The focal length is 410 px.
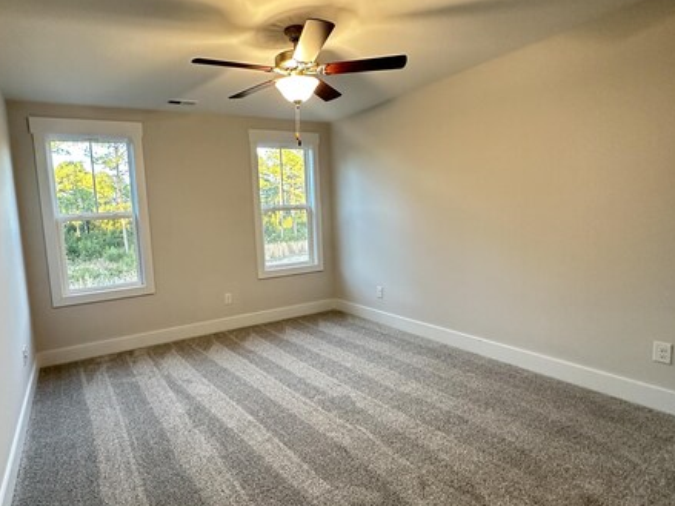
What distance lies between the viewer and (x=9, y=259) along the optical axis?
2452mm

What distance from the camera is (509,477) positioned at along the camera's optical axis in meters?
2.06

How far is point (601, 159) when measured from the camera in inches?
113

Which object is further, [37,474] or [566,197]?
[566,197]

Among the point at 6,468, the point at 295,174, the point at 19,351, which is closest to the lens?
the point at 6,468

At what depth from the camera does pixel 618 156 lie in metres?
2.80

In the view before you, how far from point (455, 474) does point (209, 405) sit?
1560mm

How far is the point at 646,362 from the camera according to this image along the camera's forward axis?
2.80 metres

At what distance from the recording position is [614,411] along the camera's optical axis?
2.73m

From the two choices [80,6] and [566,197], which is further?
[566,197]

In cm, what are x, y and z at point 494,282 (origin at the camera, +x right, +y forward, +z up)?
(122, 354, -24)

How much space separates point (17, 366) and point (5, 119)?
1.98 metres

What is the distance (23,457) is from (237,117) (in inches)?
138

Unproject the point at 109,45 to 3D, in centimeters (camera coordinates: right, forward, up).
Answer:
(-140, 231, 127)

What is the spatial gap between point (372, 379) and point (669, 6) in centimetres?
281

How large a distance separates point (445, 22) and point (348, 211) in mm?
2541

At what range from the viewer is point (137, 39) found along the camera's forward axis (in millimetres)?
2278

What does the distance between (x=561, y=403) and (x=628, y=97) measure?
6.23ft

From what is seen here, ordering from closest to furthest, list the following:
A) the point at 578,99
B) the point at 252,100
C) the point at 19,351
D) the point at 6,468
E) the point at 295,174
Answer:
the point at 6,468
the point at 19,351
the point at 578,99
the point at 252,100
the point at 295,174

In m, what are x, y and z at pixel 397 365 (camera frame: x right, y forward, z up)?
(0.45, 3.43, -0.92)

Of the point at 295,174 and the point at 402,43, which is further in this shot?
the point at 295,174

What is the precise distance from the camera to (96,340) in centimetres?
356

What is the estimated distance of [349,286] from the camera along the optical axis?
500cm
